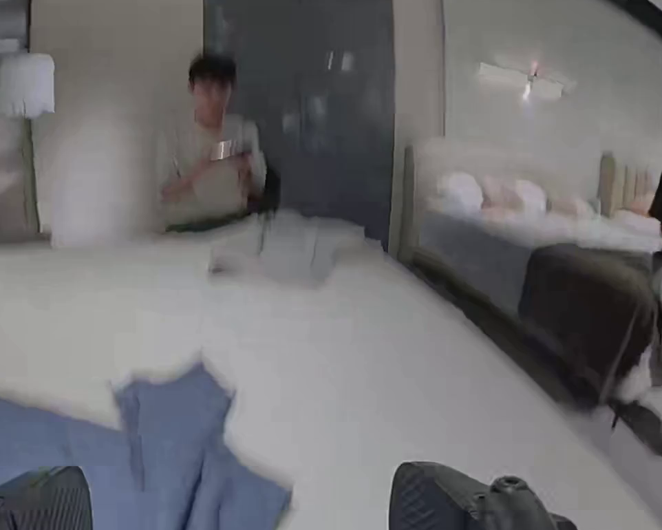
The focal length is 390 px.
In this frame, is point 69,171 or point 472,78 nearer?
point 69,171

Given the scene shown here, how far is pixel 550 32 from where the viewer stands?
3.034 m

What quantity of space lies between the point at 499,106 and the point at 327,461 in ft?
11.518

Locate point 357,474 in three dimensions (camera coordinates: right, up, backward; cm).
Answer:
(3.5, -21.6, -37.2)

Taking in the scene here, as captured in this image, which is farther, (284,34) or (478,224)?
(284,34)

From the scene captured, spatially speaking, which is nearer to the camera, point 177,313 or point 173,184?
point 177,313

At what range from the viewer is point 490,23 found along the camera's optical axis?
2893 millimetres

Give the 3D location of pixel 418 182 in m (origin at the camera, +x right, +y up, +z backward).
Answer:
(0.666, 0.614, -2.896)

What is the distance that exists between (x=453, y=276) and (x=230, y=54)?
2.163 m

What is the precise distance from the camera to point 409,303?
2.745 feet

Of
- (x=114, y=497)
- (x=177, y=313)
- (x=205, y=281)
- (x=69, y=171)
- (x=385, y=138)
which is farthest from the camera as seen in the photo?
(x=385, y=138)

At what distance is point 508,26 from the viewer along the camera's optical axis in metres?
2.935

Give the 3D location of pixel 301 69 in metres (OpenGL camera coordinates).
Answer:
(-0.168, 1.449, -2.692)

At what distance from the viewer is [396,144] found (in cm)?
302.8

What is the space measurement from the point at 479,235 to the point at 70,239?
2.866 meters

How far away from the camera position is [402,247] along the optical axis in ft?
10.505

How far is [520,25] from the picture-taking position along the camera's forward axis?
2.957 meters

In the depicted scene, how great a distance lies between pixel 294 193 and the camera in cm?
294.2

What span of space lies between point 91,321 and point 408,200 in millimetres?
2692

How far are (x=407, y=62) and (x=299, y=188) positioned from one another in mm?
1351

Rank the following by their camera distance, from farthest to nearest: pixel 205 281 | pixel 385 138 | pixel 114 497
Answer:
pixel 385 138
pixel 205 281
pixel 114 497

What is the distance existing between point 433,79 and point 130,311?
3.027 m

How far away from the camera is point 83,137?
7.826 ft
